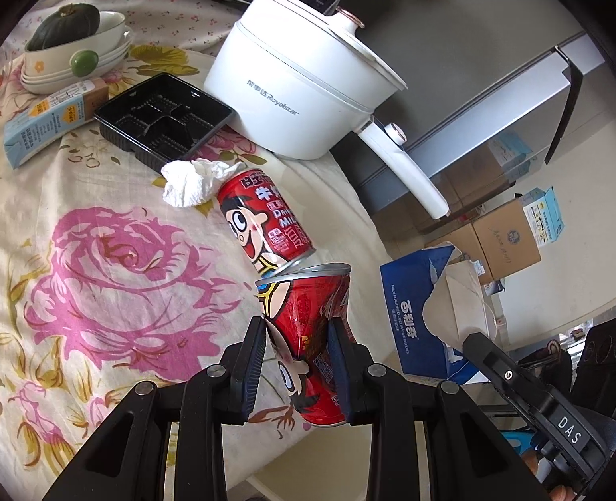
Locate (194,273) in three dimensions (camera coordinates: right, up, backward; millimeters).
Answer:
(-88, -18, -178)

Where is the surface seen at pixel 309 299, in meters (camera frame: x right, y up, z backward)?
(0.001, -0.019, -0.096)

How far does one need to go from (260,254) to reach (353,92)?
0.195 metres

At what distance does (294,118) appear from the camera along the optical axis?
0.245 m

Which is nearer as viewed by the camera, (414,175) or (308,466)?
(308,466)

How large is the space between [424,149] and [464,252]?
95.9 centimetres

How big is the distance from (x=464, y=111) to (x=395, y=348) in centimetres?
41.5

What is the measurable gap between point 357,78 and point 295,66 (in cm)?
6.3

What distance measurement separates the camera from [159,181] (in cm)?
18.9

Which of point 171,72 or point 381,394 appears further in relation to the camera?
point 171,72

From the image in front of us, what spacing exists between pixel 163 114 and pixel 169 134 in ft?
0.077

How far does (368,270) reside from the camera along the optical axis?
0.315 metres

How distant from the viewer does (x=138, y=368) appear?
12.1 cm

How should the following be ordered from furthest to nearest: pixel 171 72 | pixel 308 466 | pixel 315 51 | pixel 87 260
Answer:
pixel 171 72 → pixel 315 51 → pixel 308 466 → pixel 87 260

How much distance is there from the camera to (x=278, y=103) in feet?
0.744

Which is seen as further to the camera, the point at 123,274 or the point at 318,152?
the point at 318,152

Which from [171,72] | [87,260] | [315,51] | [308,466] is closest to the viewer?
[87,260]

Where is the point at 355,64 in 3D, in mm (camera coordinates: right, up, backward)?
(48, 180, -187)

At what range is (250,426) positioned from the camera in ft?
0.480

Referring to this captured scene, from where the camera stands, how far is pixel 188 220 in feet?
0.636

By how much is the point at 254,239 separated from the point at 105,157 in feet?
0.551

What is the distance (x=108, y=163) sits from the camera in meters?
0.161

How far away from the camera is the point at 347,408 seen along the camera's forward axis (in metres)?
0.060
